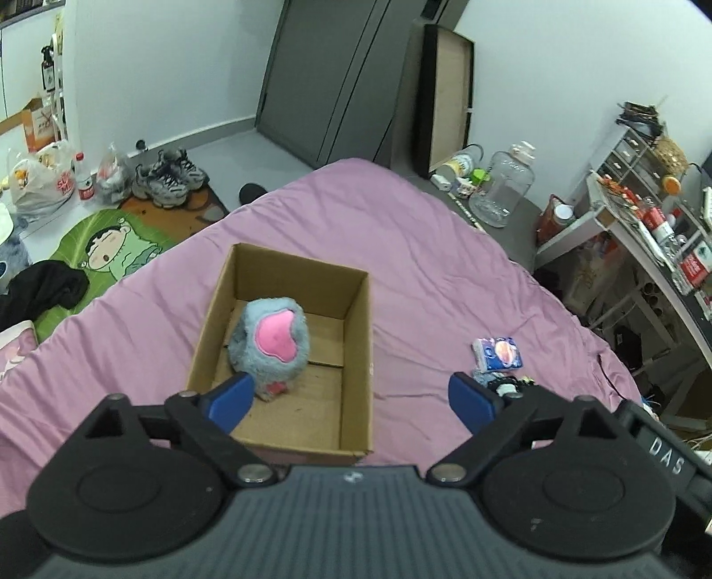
<question>If I'm looking through this camera, how far away is the pink bedspread at (422,249)?</question>
<answer>22.3 inches</answer>
<question>How far apart, point to point, are the cardboard box at (356,356) and the pink bedspread at (422,249)?</question>
<answer>11.5 inches</answer>
<question>The cardboard box at (356,356) vs point (404,375), which is nearer the lens?</question>
<answer>The cardboard box at (356,356)</answer>
<question>At what distance from the camera does point (323,385) appear?</question>
<answer>14.5 inches</answer>
<question>Need to know how much deeper point (351,46) is than point (537,131).</question>
<answer>7.3 inches</answer>
